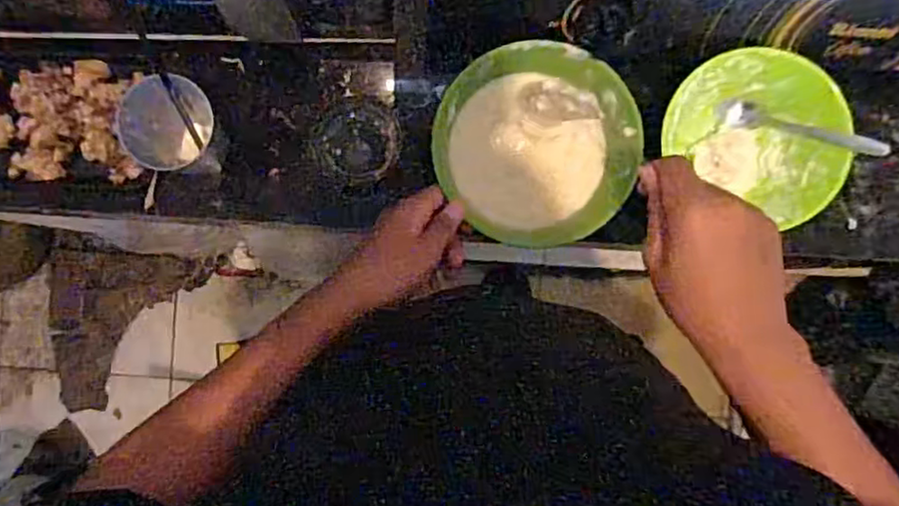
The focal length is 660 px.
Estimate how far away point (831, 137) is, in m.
0.559
